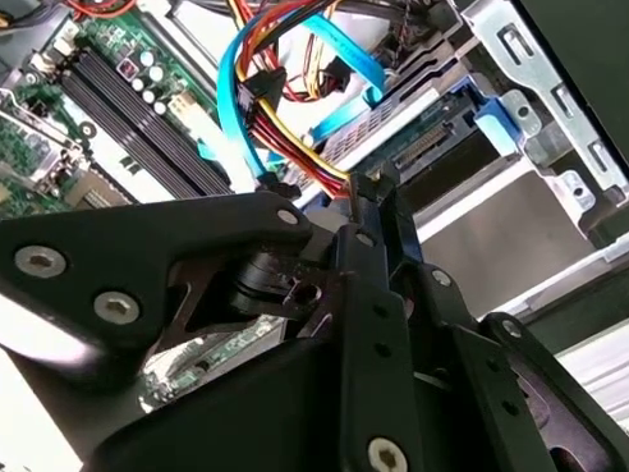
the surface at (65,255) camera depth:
7.5 centimetres
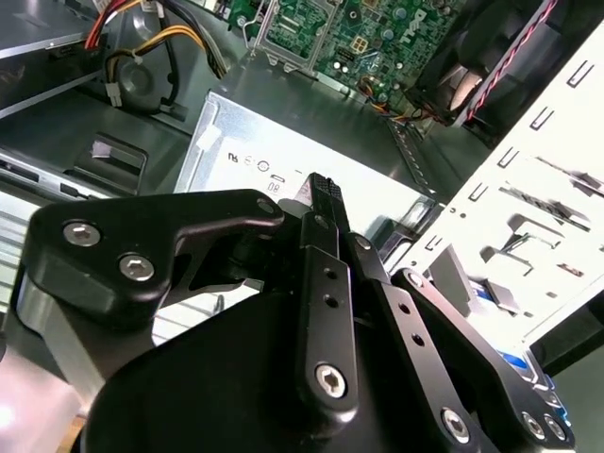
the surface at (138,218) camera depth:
8.4 centimetres
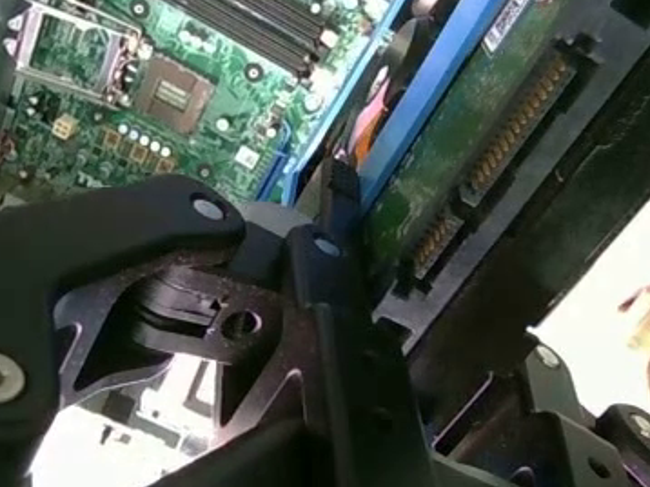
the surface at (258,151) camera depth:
45.9 centimetres
